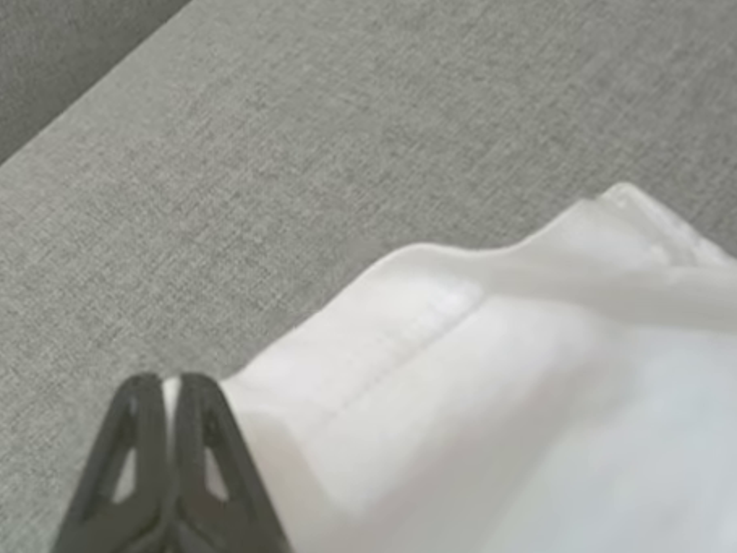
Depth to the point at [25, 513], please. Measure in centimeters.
14.1 cm
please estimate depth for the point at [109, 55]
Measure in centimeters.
31.5 cm
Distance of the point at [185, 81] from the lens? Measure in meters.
0.208 m
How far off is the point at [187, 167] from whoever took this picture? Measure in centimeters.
18.7 cm
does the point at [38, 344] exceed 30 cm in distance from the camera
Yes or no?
No
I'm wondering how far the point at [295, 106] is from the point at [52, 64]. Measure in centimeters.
15.7 cm
